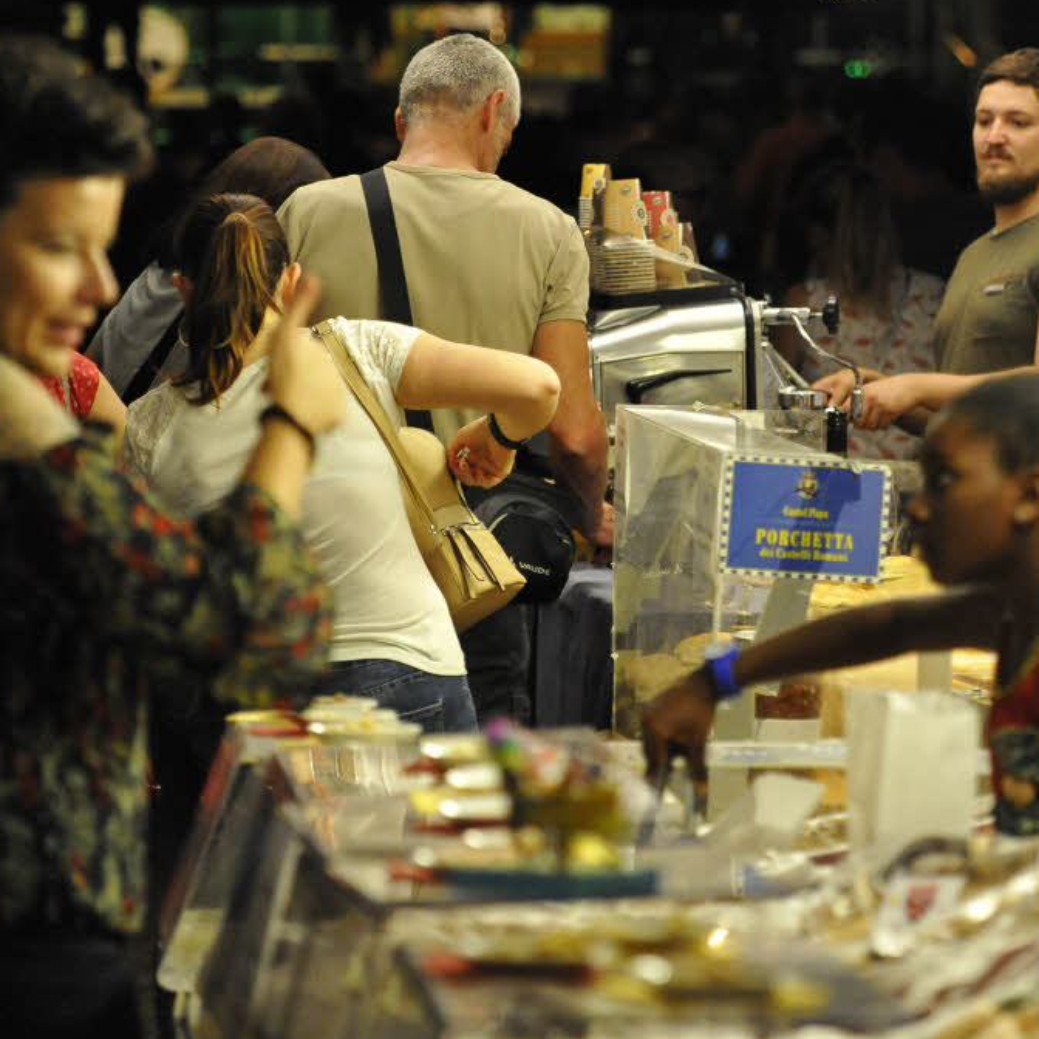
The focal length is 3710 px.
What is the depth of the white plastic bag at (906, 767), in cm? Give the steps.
Endpoints: (881, 690), (881, 867)
Physical span ≈ 19.0 cm
Span in the image = 867 - 690 = 177 px
Depth = focal length * physical span / span in the image = 3710 * 19.0 / 177 = 398.2 cm
